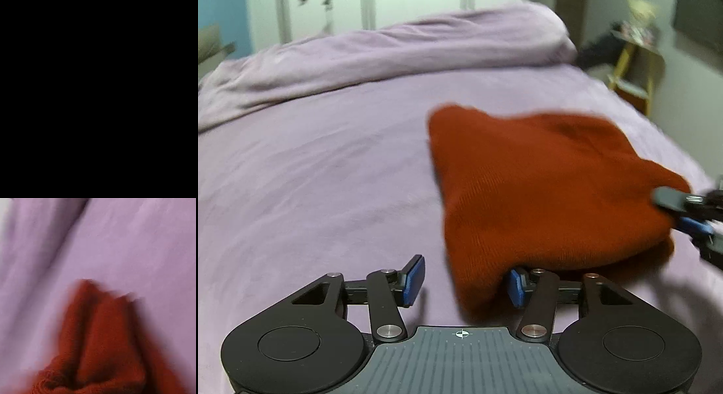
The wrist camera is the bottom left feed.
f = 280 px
The range from the camera to the surface at x=17, y=351 is 659 mm.
The z-distance from the camera to the surface at x=57, y=199 is 699 mm.
Measured from the camera, the surface at x=55, y=232 is 699 mm away.
The surface at x=105, y=199 lies at roughly 564 mm from the camera.
Between the surface at x=178, y=272 and the surface at x=136, y=390, the one that comes first in depth is the surface at x=136, y=390.
The depth of the surface at x=137, y=284 is 286 mm.
